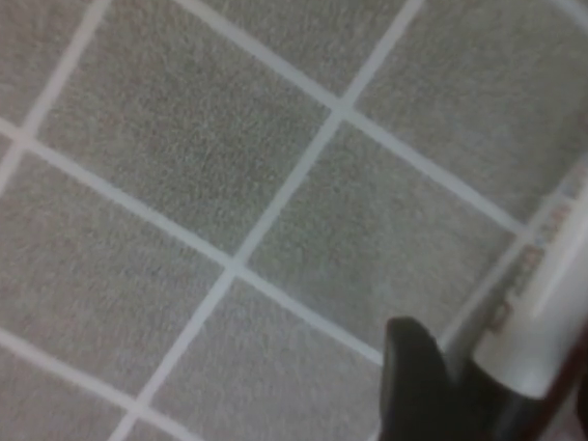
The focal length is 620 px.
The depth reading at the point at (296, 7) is 12.8 cm.
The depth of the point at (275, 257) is 14.1 cm.
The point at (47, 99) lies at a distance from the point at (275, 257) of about 5.8 cm.
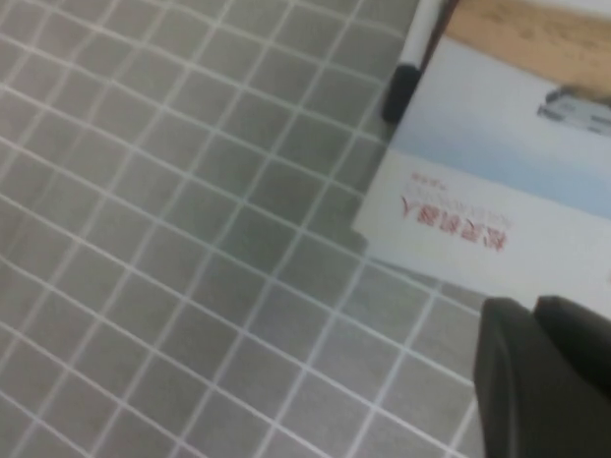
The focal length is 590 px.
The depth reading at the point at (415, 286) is 37.0 cm.
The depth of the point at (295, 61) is 43.7 cm.
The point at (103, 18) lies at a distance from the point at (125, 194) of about 15.8 cm.
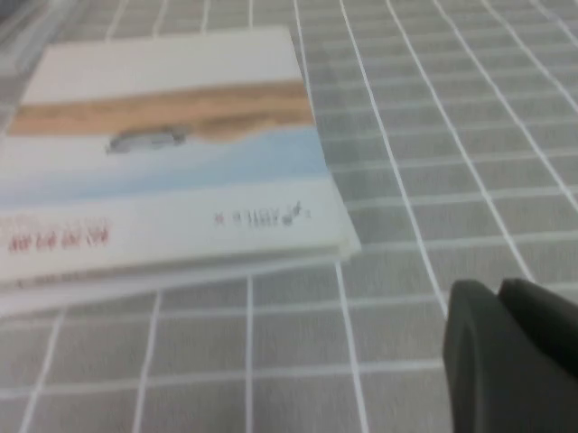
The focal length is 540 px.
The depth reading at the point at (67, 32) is 56.3 cm.
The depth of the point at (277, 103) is 39.1 cm.
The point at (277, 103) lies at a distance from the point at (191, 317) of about 18.2 cm.
